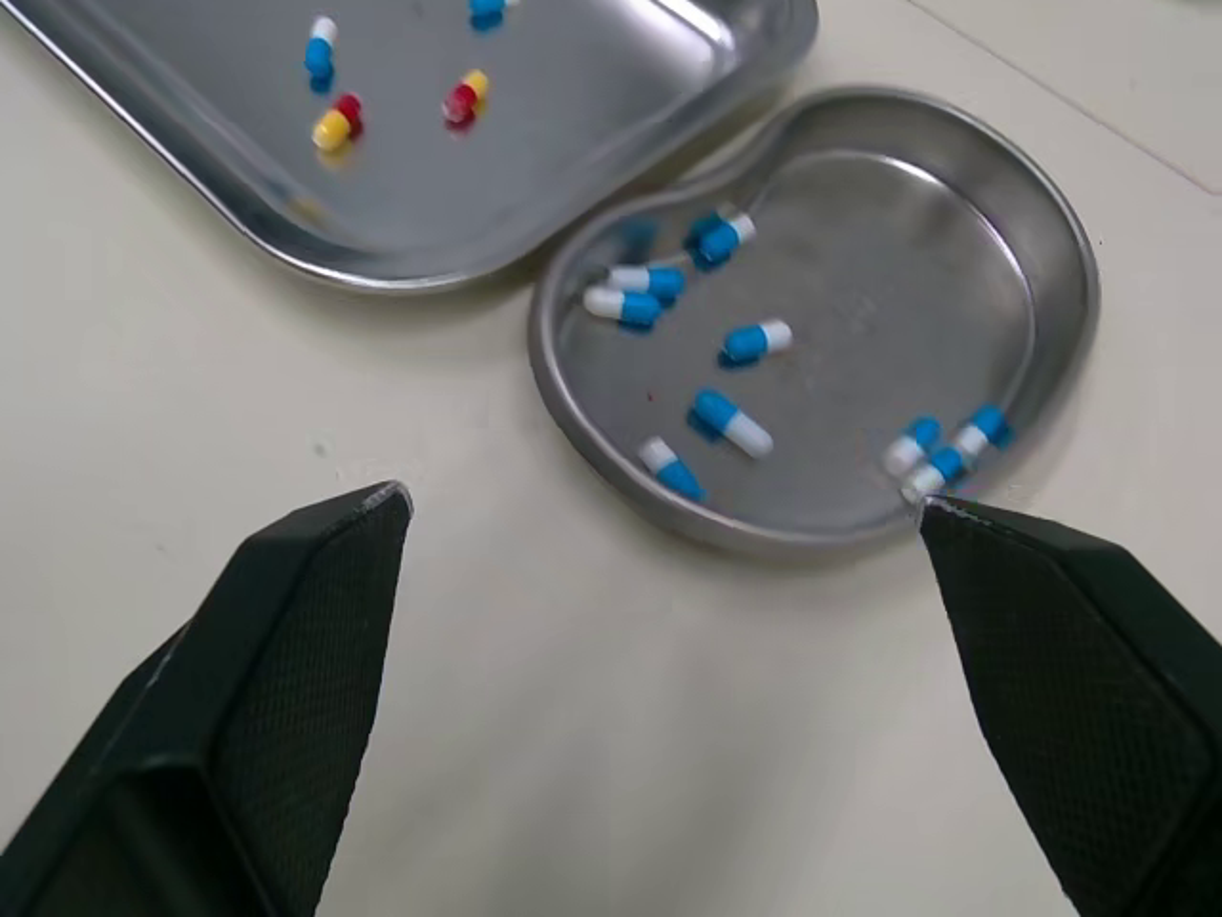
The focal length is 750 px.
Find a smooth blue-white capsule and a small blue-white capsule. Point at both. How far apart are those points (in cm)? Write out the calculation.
Smooth blue-white capsule: pixel (760, 339), depth ≈ 21.0 cm
Small blue-white capsule: pixel (715, 409), depth ≈ 19.6 cm
Gap in the image plane ≈ 2.6 cm
Depth gap = 21.0 - 19.6 = 1.4 cm
Total distance = sqrt(gap in the image plane^2 + depth gap^2) = sqrt(2.6^2 + 1.4^2) = 3.0 cm
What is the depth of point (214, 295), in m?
0.197
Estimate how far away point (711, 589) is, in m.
0.180
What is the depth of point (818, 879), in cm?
15.2
